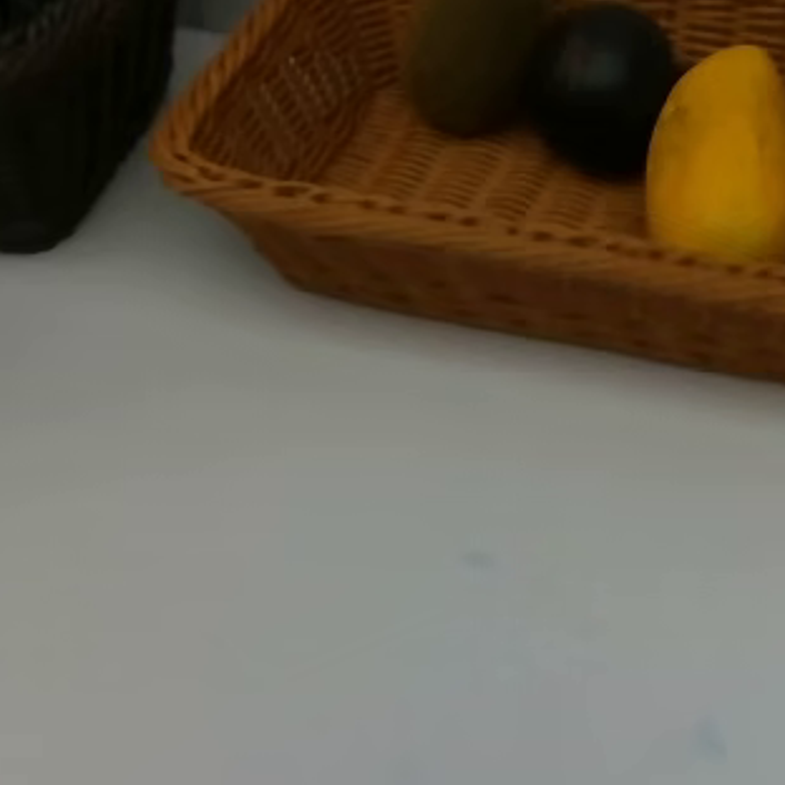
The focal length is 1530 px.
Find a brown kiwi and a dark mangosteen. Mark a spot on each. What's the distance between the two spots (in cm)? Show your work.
Brown kiwi: pixel (471, 31), depth: about 62.2 cm
Dark mangosteen: pixel (605, 84), depth: about 60.4 cm
Difference across the image: about 6.0 cm
Depth difference = 62.2 - 60.4 = 1.8 cm
Straight-line distance = sqrt(difference across the image^2 + depth difference^2) = sqrt(6.0^2 + 1.8^2) = 6.3 cm
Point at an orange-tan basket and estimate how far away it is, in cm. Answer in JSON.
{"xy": [557, 293], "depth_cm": 55.1}
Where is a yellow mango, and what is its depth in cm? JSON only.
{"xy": [728, 152], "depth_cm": 55.9}
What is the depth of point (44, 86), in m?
0.556
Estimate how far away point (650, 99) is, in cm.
60.9
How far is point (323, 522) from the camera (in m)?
0.524
